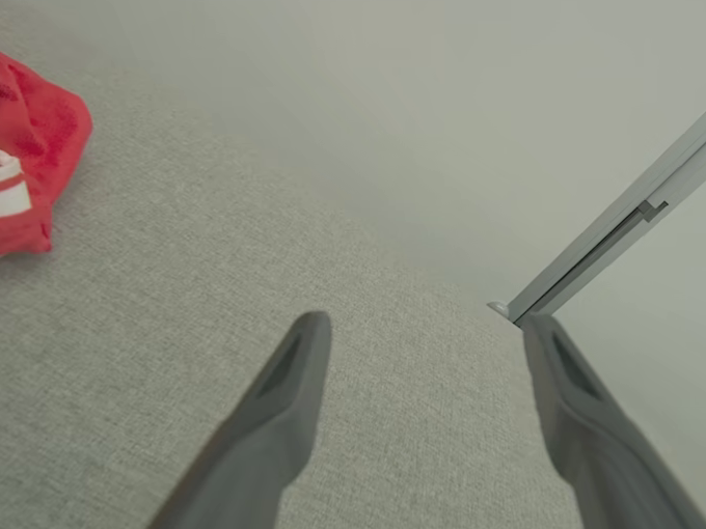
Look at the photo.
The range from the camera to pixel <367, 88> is 674 mm.
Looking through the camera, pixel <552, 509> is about 278 mm away.
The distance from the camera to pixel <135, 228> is 283 mm.
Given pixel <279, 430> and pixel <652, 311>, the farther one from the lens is pixel <652, 311>.
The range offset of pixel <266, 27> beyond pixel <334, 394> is 414 mm.
